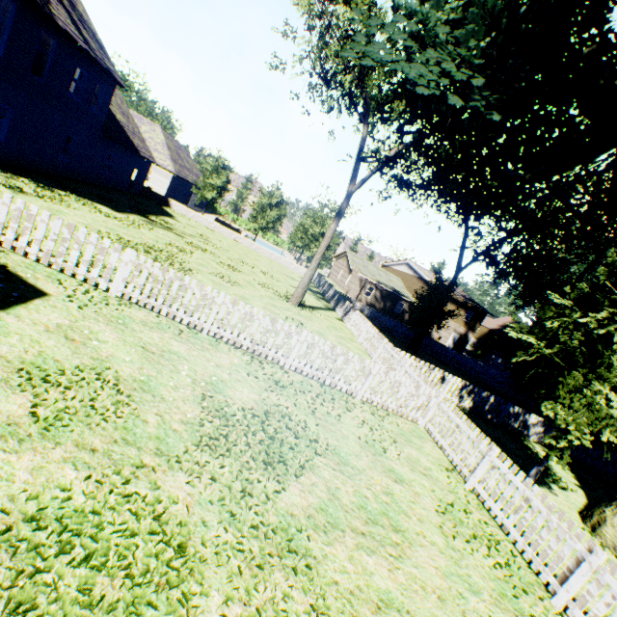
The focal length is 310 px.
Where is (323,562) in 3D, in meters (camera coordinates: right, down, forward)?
(0.19, 3.28, 3.98)

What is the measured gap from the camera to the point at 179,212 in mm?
33656

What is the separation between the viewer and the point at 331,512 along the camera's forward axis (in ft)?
15.8

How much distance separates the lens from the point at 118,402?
4738 mm

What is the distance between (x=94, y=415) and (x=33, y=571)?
77.6 inches

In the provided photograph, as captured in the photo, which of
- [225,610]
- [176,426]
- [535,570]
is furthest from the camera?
[535,570]

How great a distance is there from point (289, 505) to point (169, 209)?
32.9 metres

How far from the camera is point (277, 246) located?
222ft

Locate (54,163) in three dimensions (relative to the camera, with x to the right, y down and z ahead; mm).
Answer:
(-15041, -8591, 18266)

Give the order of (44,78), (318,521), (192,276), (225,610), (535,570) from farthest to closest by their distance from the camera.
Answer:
(44,78)
(192,276)
(535,570)
(318,521)
(225,610)

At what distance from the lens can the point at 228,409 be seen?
19.5 feet

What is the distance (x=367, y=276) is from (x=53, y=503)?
39.9 m

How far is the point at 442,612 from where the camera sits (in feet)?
13.7

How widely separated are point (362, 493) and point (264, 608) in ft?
9.41

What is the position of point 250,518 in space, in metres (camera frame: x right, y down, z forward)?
(-0.76, 2.75, 4.04)

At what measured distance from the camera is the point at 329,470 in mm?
5730

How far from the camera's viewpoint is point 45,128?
16547mm

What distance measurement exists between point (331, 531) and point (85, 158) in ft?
85.1

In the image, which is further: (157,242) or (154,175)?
(154,175)

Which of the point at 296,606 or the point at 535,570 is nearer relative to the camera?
the point at 296,606

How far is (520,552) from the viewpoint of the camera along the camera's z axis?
6.32m

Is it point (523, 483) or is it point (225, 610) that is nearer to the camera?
point (225, 610)

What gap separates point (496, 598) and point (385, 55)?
1475cm
